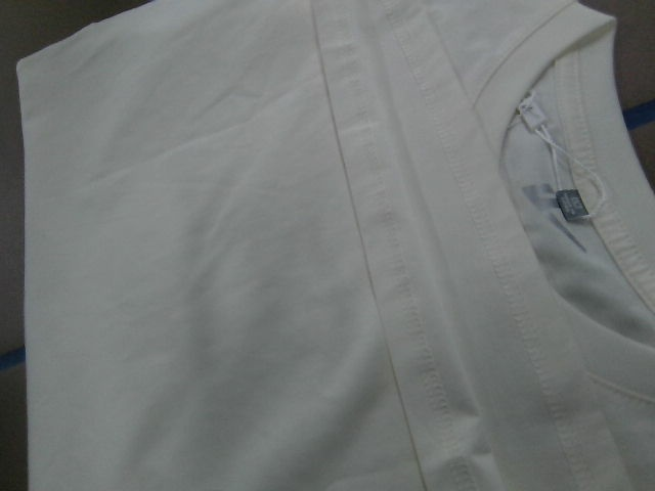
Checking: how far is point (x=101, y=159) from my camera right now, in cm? Looks like 31.7 cm.
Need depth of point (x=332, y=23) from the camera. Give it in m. Approximately 0.291 m.
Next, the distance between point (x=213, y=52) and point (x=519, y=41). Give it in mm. Straight line: 190 mm.
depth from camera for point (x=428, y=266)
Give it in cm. It's roughly 22.6 cm from the lens.
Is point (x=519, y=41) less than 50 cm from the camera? Yes
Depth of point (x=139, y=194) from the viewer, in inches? 11.7 in from the camera.
